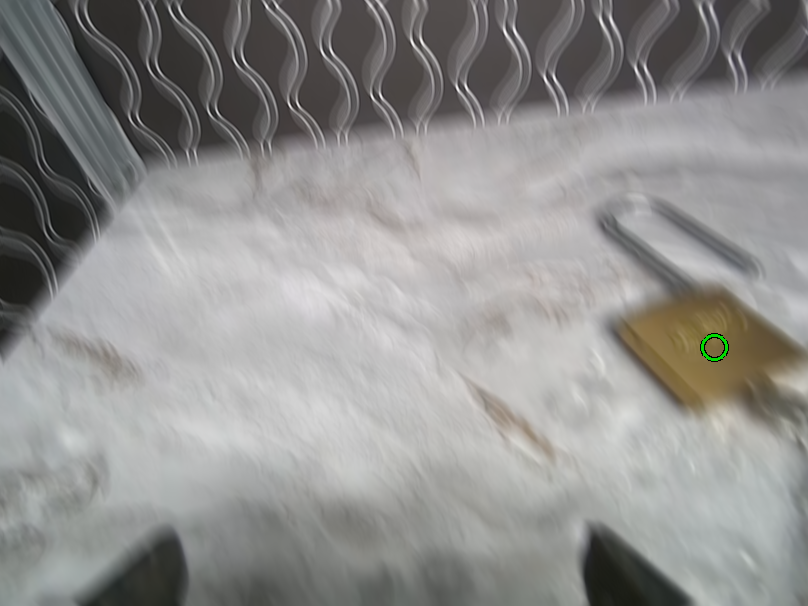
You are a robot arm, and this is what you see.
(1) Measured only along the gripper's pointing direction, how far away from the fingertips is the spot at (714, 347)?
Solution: 8.7cm
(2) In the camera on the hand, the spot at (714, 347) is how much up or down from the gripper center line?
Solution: 0.1cm up
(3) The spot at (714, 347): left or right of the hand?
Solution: right
